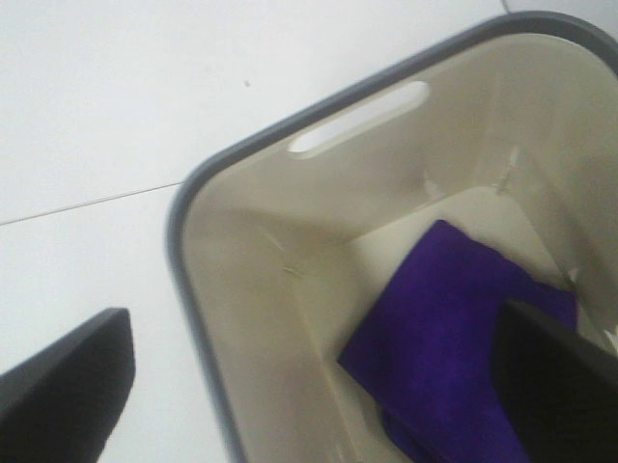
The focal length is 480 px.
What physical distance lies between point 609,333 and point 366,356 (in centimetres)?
18.8

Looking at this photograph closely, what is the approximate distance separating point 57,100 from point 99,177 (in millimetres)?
116

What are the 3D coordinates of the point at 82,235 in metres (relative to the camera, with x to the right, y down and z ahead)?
(-0.233, 0.022, 0.501)

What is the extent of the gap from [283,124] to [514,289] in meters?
0.233

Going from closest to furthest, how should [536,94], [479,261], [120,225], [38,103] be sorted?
[536,94]
[479,261]
[120,225]
[38,103]

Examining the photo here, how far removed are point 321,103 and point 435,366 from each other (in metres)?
0.225

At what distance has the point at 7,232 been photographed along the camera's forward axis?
0.520 metres

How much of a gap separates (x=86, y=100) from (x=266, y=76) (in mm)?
209

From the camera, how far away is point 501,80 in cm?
29.8

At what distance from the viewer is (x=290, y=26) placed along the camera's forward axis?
521 mm

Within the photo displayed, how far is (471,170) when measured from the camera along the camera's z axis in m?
0.408

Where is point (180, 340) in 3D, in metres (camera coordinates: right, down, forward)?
(-0.120, 0.117, 0.451)

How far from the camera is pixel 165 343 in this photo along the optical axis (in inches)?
17.85

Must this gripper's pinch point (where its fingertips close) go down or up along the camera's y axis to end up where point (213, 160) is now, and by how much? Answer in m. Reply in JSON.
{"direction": "up", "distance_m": 0.063}

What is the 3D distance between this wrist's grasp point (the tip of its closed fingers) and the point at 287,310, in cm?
27.9

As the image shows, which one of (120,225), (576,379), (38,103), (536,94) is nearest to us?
(576,379)

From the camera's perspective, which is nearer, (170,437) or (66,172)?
(170,437)

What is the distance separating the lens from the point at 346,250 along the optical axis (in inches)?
17.32

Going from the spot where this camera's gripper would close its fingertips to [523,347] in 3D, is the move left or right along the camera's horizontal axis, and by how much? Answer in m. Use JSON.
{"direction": "right", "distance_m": 0.046}

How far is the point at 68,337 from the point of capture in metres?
0.098

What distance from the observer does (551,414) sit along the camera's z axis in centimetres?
9.6

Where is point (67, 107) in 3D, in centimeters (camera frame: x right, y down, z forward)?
(-27.3, -12.1, 54.9)

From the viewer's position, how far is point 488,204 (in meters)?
0.425

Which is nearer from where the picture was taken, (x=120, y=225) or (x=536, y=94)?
(x=536, y=94)

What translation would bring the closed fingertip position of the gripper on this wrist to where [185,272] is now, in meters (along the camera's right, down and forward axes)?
(-0.067, 0.000, 0.144)

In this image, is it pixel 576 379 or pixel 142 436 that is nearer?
pixel 576 379
